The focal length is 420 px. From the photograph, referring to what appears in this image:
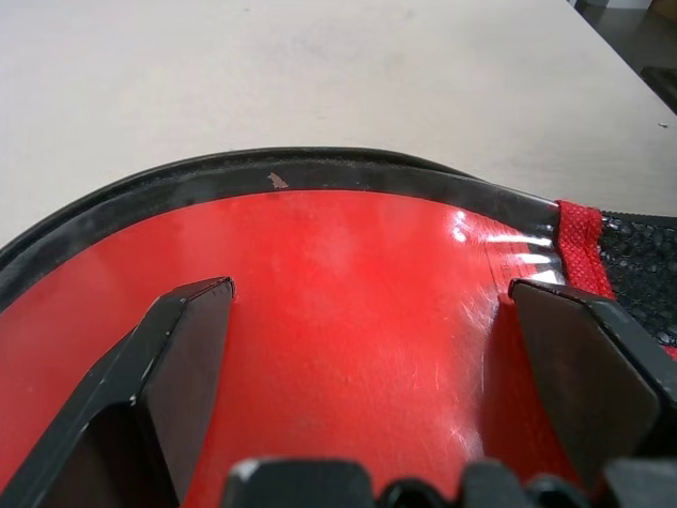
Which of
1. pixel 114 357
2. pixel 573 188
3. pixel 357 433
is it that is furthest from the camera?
pixel 573 188

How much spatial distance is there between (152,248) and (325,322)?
0.053 m

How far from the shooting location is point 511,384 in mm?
94

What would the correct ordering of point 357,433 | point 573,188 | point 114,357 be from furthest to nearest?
point 573,188
point 357,433
point 114,357

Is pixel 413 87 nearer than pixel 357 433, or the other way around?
pixel 357 433

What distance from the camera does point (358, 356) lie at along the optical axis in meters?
0.099

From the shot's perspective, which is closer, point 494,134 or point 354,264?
point 354,264

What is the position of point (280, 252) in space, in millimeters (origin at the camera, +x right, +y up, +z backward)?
(-16, 0, -118)

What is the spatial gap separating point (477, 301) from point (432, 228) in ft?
0.084

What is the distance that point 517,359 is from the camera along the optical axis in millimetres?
98

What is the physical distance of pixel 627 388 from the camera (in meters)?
0.064

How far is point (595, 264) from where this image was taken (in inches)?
4.47

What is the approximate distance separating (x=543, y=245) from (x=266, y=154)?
0.089 metres

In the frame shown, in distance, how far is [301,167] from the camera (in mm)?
136

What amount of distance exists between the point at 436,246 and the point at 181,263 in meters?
0.071

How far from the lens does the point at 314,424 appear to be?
0.090 meters

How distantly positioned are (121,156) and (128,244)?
0.064 meters

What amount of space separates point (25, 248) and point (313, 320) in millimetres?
82

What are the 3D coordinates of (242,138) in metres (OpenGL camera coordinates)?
(-0.040, 0.048, -0.174)

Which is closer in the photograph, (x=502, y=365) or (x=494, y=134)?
(x=502, y=365)

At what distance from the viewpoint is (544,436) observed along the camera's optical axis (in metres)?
0.088

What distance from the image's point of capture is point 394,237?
0.121 meters

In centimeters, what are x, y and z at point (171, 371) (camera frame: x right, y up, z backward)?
(-2.6, -1.8, -6.5)
